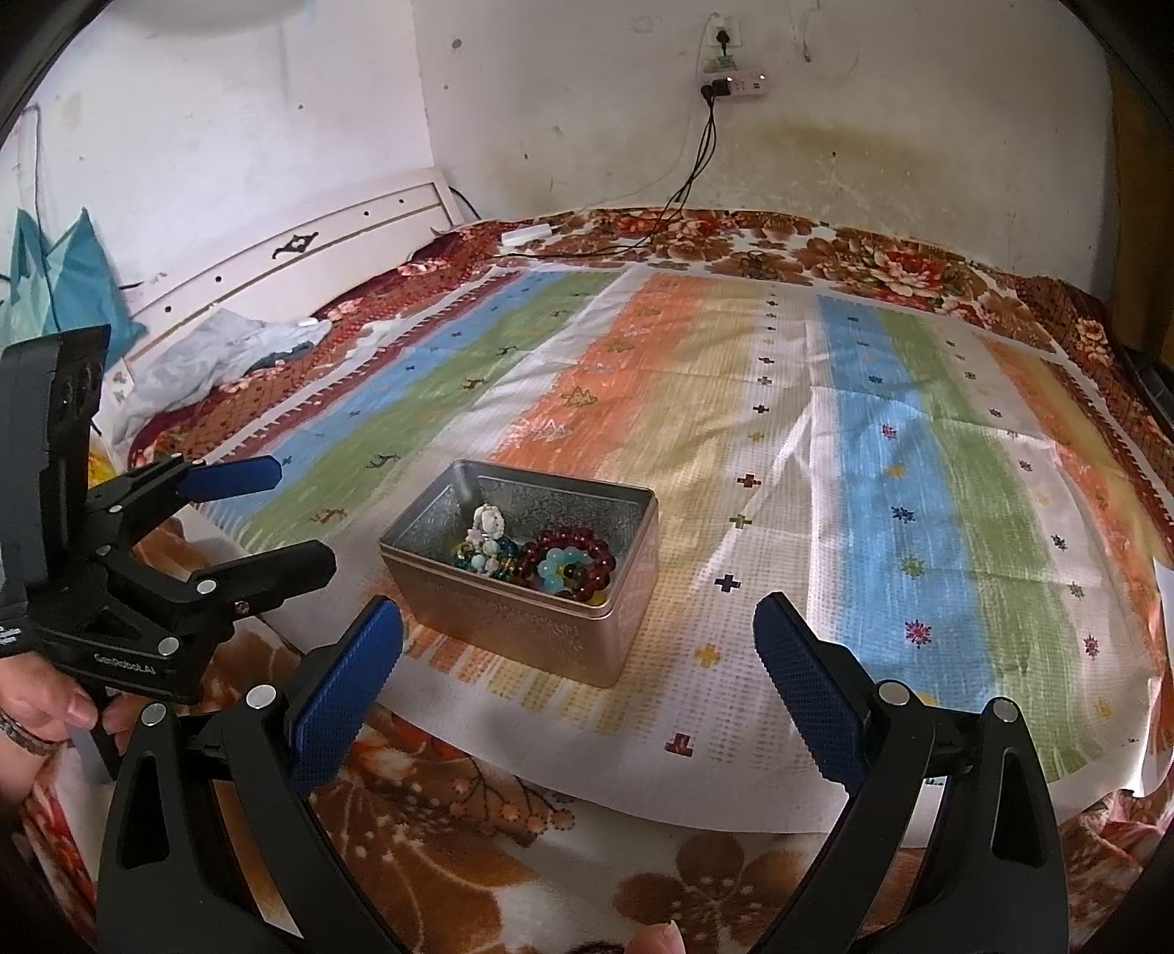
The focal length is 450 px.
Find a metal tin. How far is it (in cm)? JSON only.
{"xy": [552, 634], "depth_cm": 21.2}
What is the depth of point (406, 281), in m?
0.978
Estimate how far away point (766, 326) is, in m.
0.598
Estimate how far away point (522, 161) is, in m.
1.121
